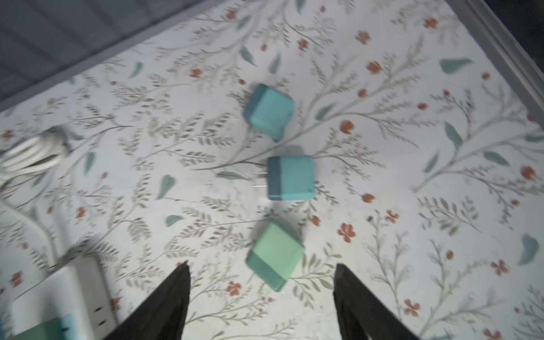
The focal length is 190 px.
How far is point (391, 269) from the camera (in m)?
0.181
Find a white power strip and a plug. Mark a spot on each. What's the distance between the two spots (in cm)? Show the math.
White power strip: pixel (70, 295), depth ≈ 19.0 cm
Plug: pixel (269, 109), depth ≈ 20.1 cm
Offset across the image ≈ 26.6 cm
Depth offset = 20.1 - 19.0 = 1.1 cm
Straight-line distance = sqrt(offset across the image^2 + depth offset^2) = sqrt(26.6^2 + 1.1^2) = 26.6 cm
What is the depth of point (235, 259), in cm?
20.4
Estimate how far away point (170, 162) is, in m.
0.236
